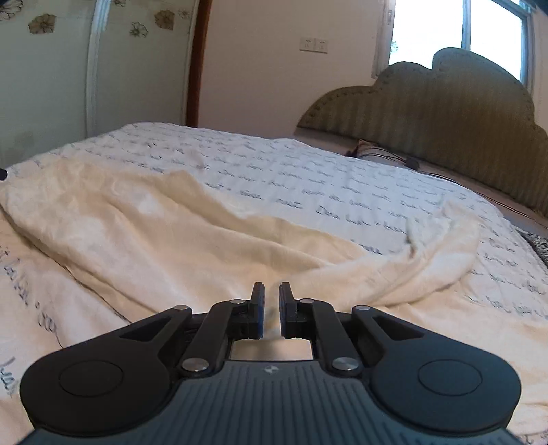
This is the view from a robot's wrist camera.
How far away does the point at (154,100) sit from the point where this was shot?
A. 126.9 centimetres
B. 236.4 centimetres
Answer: A
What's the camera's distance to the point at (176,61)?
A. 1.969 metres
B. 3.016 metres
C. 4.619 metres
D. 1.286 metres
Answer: D
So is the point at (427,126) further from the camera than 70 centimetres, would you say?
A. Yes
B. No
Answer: A
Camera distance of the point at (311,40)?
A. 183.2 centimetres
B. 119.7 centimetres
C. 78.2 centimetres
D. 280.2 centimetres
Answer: B
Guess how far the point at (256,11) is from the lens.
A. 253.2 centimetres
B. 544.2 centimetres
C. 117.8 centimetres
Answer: C
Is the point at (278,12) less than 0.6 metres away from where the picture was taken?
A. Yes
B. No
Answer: B
